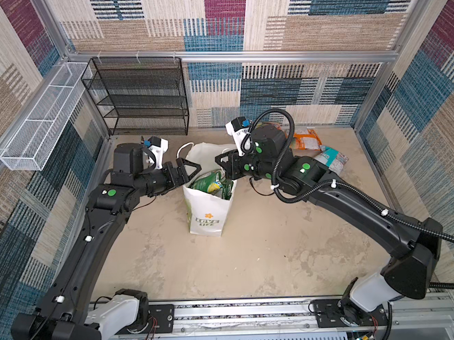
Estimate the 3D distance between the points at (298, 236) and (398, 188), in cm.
45.8
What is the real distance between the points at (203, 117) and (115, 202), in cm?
78.4
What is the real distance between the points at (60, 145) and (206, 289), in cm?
69.9
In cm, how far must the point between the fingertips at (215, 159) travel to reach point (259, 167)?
16.3
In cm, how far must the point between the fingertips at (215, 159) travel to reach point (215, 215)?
18.0
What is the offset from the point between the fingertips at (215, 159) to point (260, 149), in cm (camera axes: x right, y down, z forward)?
9.8, -2.3, -17.2
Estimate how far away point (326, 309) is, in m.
0.758
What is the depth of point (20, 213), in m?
0.733
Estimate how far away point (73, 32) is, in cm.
90.5
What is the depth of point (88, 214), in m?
0.486
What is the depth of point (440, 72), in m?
0.797
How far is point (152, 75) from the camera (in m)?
1.052
